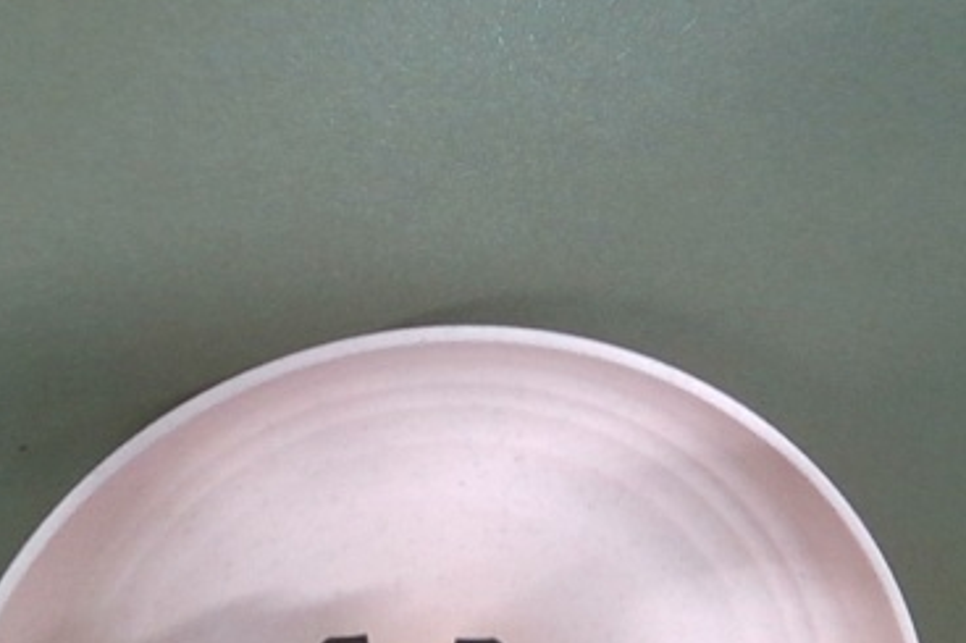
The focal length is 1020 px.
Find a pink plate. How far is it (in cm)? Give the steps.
Location: (423, 486)
Opposite edges: (4, 578), (907, 615)
Size in the image = sqrt((907 - 4)^2 + (615 - 578)^2) = 904 px
Actual size: about 17.2 cm
Distance = focal length * actual size / size in the image = 1020 * 17.2 / 904 = 19.4 cm
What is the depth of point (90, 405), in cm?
19.9
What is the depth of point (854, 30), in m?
0.209
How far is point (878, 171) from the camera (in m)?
0.213
